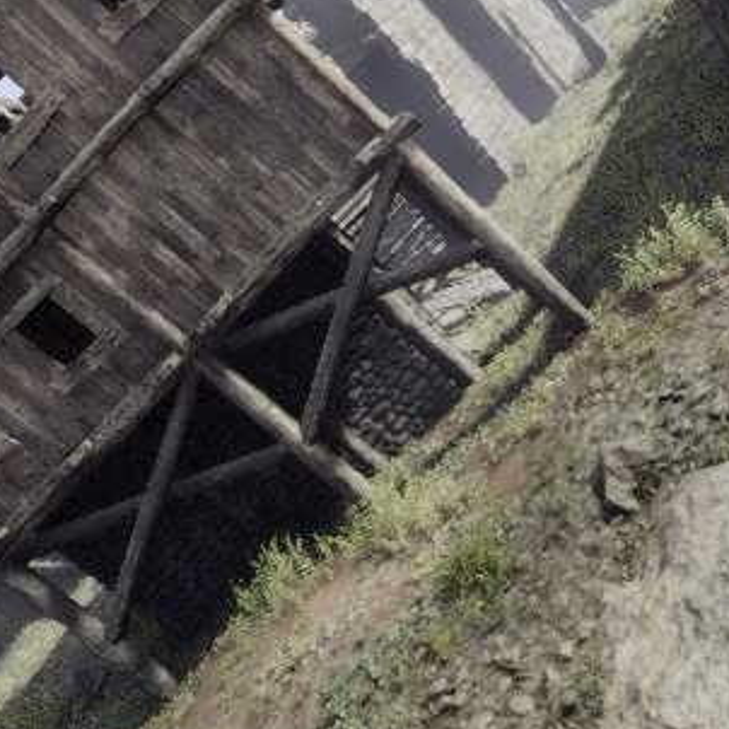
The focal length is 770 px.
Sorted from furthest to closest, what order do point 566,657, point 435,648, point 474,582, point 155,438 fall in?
1. point 155,438
2. point 474,582
3. point 435,648
4. point 566,657

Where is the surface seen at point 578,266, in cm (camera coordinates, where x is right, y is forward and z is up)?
(433, 1495, 195)

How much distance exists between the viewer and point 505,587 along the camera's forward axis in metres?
8.87

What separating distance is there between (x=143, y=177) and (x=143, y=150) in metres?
0.38

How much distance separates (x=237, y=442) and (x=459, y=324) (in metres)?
5.59

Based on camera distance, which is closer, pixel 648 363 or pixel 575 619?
pixel 575 619

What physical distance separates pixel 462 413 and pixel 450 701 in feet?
24.8

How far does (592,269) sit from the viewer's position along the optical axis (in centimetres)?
1432

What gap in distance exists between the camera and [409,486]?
13.5 metres

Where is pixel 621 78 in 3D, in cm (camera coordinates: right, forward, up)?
(878, 2507, 968)

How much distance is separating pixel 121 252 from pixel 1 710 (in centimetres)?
1905

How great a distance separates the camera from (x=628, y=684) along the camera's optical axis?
6464mm

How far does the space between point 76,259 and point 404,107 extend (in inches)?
780

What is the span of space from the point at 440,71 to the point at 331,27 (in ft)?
20.9

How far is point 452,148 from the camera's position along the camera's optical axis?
30.4 m

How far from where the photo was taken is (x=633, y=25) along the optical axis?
29.2 m

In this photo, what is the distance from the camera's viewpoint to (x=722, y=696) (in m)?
5.54

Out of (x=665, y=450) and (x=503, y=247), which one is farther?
(x=503, y=247)

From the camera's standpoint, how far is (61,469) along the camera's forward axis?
1245 cm

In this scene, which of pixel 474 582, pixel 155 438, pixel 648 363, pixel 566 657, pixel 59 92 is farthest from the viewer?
pixel 155 438

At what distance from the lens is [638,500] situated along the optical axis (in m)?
8.52

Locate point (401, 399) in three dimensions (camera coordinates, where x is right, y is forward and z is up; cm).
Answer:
(84, 1530, -69)

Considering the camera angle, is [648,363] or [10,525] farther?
[10,525]
